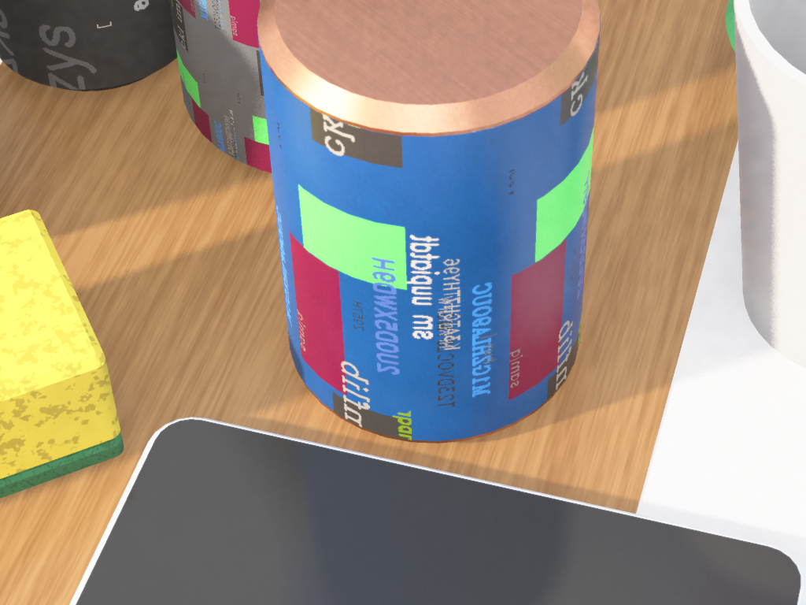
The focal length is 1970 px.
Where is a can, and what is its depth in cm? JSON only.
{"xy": [431, 203], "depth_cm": 41.5}
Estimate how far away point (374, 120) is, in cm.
40.2
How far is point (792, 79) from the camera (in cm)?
42.1
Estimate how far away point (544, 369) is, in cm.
47.3
